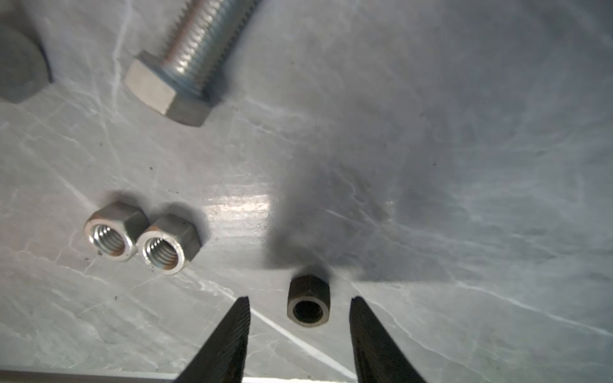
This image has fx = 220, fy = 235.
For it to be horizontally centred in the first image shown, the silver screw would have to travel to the right.
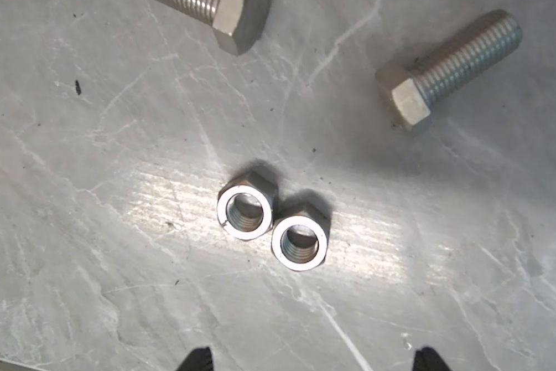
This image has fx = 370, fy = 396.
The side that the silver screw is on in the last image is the right.
